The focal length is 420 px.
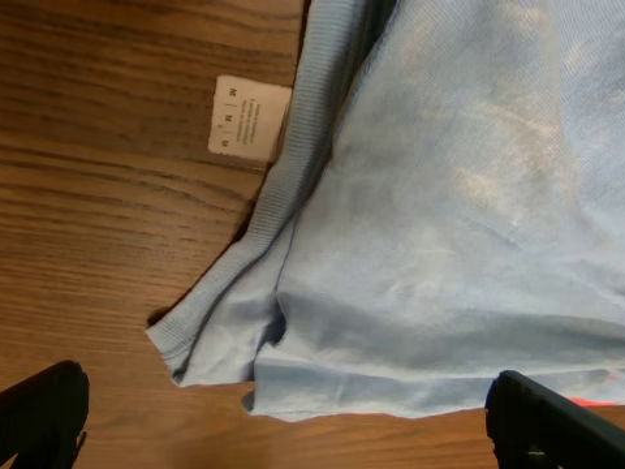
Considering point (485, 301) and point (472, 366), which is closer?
point (485, 301)

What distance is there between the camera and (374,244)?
0.586 feet

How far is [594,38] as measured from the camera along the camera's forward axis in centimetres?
14.0

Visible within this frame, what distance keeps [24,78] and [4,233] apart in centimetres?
6.3

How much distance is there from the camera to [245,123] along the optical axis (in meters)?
0.14

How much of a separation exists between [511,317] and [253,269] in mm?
134

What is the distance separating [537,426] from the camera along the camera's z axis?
0.261ft

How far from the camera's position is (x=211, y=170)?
0.492 ft

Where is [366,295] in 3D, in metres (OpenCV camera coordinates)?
(0.025, 0.028, 0.195)

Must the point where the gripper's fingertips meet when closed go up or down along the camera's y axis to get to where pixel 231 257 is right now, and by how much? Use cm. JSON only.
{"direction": "up", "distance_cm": 2.5}

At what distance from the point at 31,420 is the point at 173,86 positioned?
0.10 metres

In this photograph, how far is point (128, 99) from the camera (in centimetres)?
13.2

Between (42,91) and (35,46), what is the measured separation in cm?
1.3

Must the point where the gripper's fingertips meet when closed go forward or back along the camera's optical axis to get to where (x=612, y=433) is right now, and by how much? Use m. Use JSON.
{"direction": "back", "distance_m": 0.028}

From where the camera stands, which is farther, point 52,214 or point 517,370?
point 517,370

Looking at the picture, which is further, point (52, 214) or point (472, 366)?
point (472, 366)

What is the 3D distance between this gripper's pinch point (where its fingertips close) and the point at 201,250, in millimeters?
89

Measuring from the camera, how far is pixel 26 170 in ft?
0.46

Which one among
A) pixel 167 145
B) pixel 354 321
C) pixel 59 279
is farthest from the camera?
pixel 354 321

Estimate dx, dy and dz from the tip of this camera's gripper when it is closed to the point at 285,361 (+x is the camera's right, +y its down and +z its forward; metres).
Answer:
(-0.008, 0.032, 0.123)

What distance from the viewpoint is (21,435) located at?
7.0cm

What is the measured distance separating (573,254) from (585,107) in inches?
2.83

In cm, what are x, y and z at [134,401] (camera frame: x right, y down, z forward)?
(-9.7, 9.1, 22.5)

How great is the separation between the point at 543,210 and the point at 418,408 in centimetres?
14.1

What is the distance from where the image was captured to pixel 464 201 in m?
0.17

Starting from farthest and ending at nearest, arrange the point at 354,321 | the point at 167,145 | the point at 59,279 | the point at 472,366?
the point at 472,366, the point at 354,321, the point at 59,279, the point at 167,145

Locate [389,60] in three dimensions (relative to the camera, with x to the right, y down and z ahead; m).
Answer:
(0.024, -0.055, 0.135)
